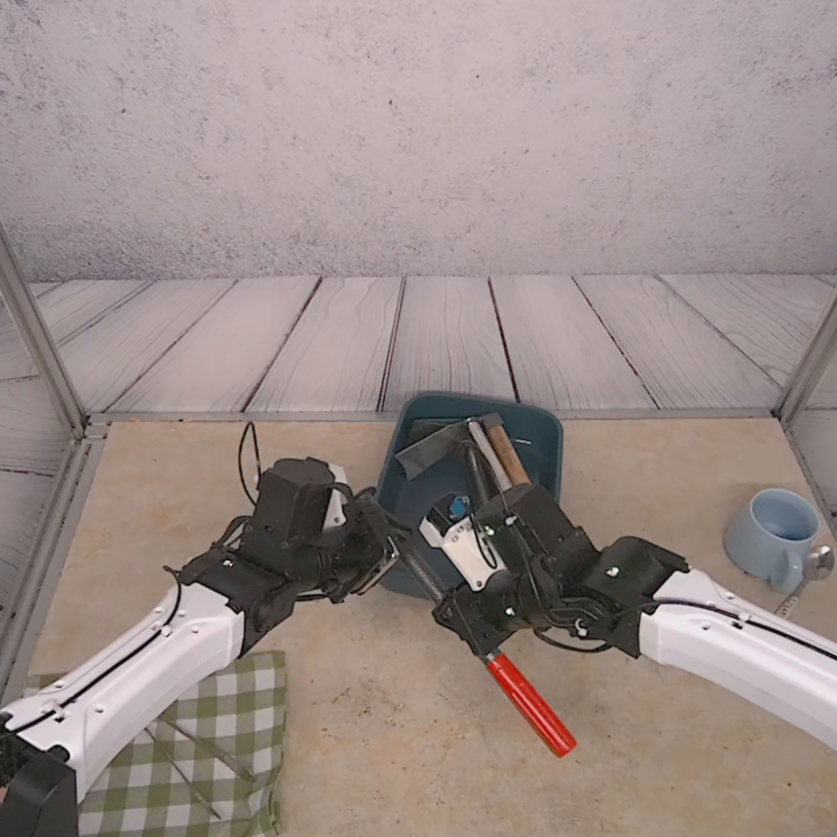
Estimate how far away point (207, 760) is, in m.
0.87
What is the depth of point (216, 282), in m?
1.08
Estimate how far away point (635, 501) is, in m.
1.12
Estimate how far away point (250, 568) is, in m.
0.63
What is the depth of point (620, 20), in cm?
82.9
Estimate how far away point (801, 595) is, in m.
1.01
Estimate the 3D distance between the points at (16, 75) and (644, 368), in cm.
95.5
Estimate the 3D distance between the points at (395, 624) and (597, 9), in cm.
75.7
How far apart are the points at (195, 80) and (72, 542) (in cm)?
63.8
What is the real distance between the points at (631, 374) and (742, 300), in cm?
19.4
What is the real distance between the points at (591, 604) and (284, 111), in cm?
69.0
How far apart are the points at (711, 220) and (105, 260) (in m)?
0.83
